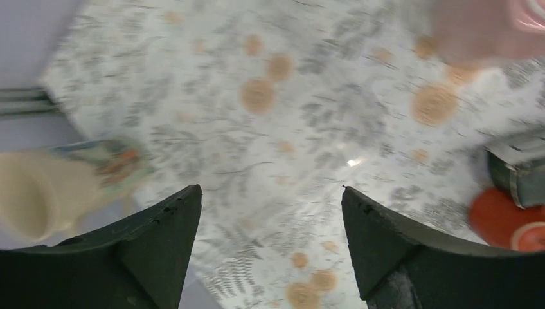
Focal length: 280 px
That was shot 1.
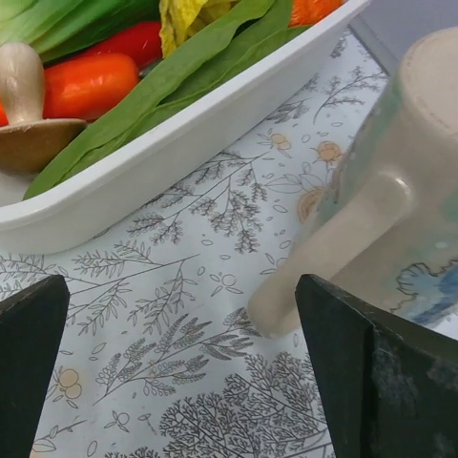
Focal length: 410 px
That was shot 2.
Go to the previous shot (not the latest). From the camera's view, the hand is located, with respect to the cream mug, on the right.
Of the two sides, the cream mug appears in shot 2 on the right.
